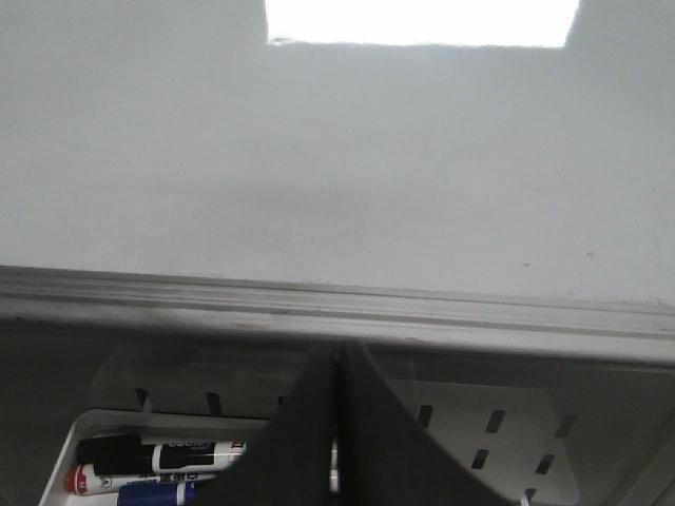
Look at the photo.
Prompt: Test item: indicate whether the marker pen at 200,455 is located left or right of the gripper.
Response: Left.

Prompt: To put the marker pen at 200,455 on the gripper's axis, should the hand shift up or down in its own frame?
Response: Down.

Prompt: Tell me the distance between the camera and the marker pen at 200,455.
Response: Around 27.9 centimetres.

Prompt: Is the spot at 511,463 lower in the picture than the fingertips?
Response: Yes.

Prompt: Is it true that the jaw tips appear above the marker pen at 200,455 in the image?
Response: Yes.

